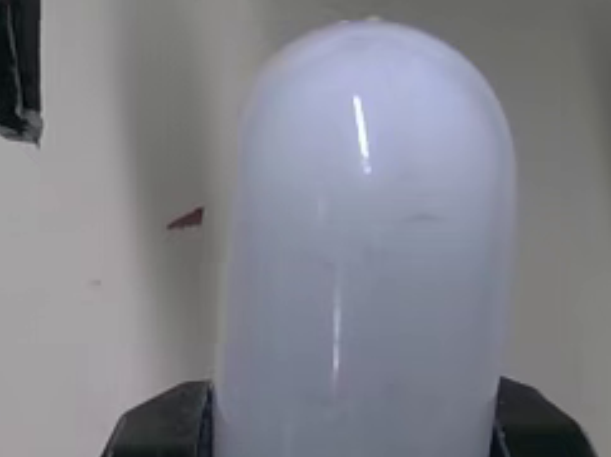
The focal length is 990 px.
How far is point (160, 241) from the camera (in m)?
0.163
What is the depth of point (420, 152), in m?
0.068
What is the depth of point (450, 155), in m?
0.068
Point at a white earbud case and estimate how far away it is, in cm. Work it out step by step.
Position in the image: (364, 354)
Edges: (223, 350), (497, 375)
Apparent span = √((497 − 223)² + (375 − 350)²) = 275 px
True span ≈ 2.0 cm
Distance = focal length × true span ÷ apparent span = 990 × 2.0 ÷ 275 = 7.2 cm
